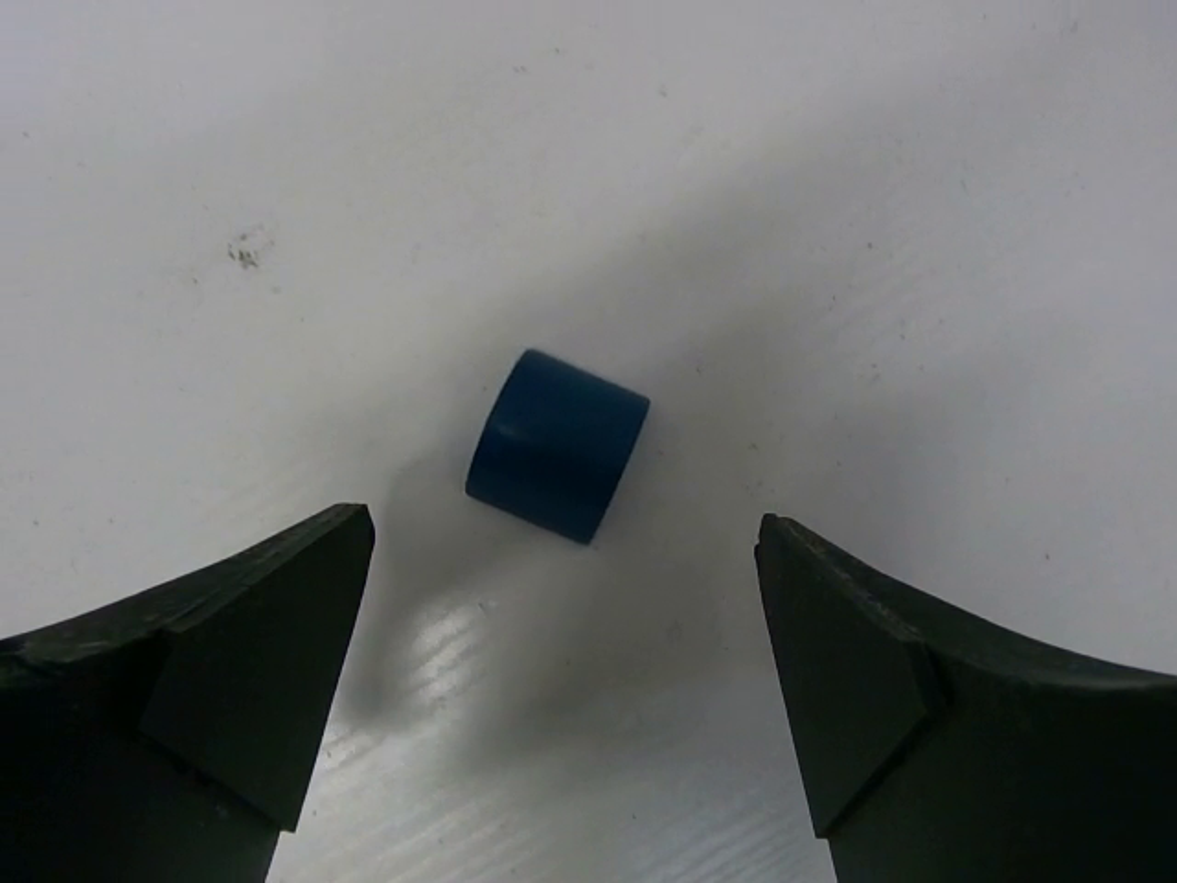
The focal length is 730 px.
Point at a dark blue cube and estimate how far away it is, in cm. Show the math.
Pixel: (556, 447)
Edges: (523, 519), (587, 373)
Apparent size = sqrt((587 - 523)**2 + (519 - 373)**2) = 159 px
Physical size ~ 3.5 cm
Depth = focal length * physical size / apparent size = 730 * 3.5 / 159 = 16.1 cm
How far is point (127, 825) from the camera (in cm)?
7.5
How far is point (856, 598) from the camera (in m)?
0.096
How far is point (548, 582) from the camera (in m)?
0.163
